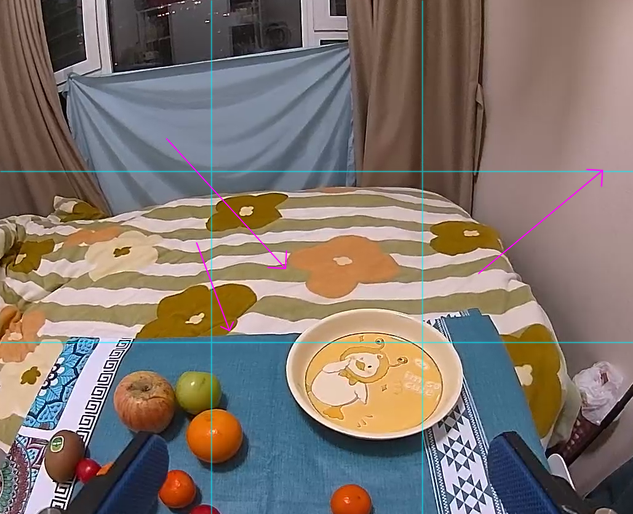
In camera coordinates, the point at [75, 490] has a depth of 11 in.
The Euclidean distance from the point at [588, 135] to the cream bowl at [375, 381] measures 34 in.
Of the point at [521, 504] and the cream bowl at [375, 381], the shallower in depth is the point at [521, 504].
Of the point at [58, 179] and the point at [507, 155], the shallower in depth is the point at [507, 155].
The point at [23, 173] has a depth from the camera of 55 in.
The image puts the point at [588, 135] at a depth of 30 in.
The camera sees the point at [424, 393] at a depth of 16 in.
